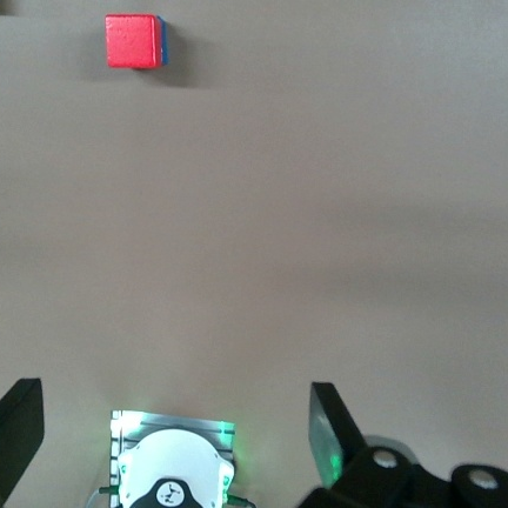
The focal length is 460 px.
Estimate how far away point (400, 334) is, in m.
0.650
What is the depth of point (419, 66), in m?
0.533
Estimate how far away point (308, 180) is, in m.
0.584
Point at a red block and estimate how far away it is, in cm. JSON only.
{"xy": [134, 40], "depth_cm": 45.1}
